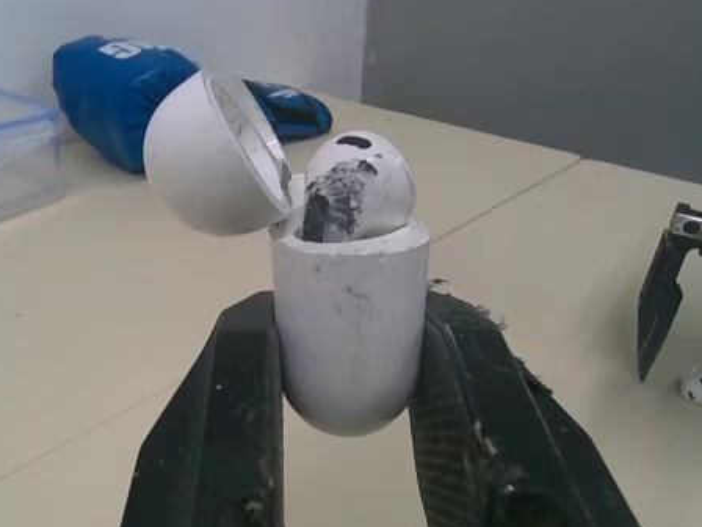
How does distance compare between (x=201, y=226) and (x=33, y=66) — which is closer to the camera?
(x=201, y=226)

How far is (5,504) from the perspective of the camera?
230mm

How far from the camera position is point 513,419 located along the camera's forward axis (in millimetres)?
66

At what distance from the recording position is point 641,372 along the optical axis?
32.5cm

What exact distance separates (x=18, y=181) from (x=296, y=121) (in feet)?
1.048

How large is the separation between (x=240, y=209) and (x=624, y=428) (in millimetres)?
274

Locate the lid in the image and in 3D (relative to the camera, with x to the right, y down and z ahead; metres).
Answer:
(209, 151), at (-0.016, -0.013, 0.070)

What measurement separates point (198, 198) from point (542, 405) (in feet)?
0.149

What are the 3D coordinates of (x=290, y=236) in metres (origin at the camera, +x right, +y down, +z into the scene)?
(-0.008, -0.003, 0.076)

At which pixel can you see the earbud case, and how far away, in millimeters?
(351,331), 75 millimeters

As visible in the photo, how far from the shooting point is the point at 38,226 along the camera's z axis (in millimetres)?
459

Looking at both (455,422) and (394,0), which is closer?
(455,422)

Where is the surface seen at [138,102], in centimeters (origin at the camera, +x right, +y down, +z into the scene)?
(-18.9, -14.3, 52.9)

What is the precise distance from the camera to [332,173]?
0.075 metres

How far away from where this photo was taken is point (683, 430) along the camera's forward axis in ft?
0.974

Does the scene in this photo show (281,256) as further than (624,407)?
No

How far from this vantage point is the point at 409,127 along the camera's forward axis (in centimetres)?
77.7

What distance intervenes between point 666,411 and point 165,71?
1.518 feet

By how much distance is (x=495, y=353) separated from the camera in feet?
0.242
